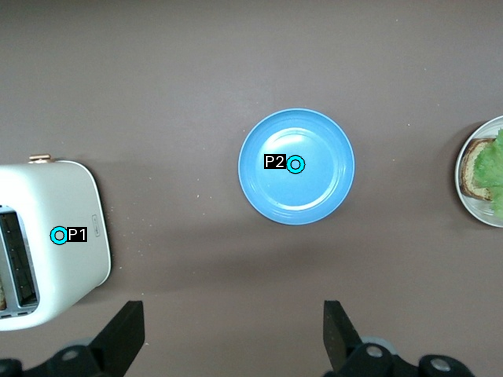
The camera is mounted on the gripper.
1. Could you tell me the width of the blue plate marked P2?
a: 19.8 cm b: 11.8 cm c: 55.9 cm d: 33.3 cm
a
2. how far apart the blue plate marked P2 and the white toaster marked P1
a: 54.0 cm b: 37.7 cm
b
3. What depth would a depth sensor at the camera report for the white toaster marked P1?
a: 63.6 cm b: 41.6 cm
b
